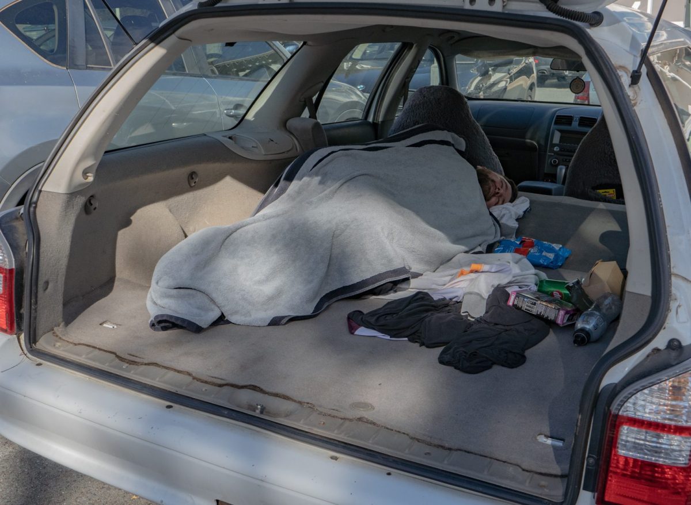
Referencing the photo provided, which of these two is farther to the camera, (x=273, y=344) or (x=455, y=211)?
(x=455, y=211)

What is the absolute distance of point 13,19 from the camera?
3941 millimetres

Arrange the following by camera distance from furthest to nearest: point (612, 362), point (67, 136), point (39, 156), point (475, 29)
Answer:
point (39, 156) > point (67, 136) > point (475, 29) > point (612, 362)

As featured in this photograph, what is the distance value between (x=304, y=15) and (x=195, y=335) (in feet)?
3.86

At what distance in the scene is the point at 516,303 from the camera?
254 cm

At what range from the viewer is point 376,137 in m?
4.96

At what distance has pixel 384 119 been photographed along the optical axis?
5.00m

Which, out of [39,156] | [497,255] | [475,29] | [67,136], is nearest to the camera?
[475,29]

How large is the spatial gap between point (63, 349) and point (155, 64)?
37.4 inches

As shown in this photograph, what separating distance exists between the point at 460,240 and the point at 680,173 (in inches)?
65.3

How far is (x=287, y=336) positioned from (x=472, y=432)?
2.77 ft

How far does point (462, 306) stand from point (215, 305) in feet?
3.10

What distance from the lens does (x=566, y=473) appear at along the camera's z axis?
64.4 inches

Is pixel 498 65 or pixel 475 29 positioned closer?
pixel 475 29

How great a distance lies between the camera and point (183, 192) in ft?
10.3

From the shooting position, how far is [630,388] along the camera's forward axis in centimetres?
144

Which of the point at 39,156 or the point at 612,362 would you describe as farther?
the point at 39,156

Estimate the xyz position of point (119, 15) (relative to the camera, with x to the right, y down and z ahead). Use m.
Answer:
(-1.45, -1.52, 4.43)

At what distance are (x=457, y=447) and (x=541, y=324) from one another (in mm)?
846

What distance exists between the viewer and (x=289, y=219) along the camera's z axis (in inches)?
113

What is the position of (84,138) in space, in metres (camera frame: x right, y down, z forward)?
(-0.84, -0.37, 2.21)

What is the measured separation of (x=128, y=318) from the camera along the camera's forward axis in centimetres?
253

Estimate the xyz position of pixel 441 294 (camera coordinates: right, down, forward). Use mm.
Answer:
(395, 171, 2830)
